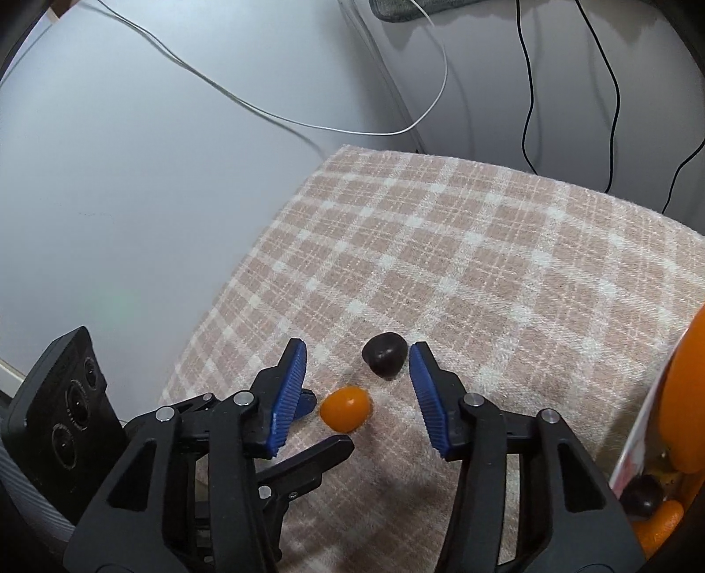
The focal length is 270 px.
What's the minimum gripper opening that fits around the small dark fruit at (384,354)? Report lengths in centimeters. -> around 2.5cm
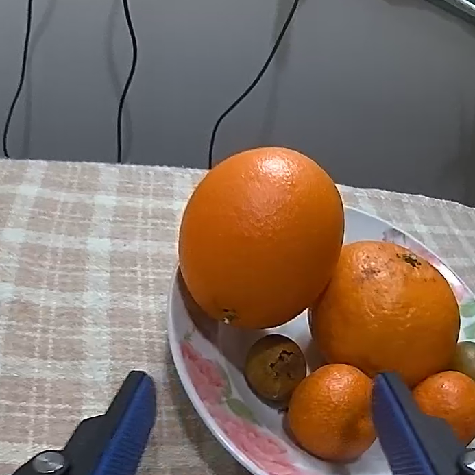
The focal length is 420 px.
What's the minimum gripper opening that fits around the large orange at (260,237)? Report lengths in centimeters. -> around 6.3cm
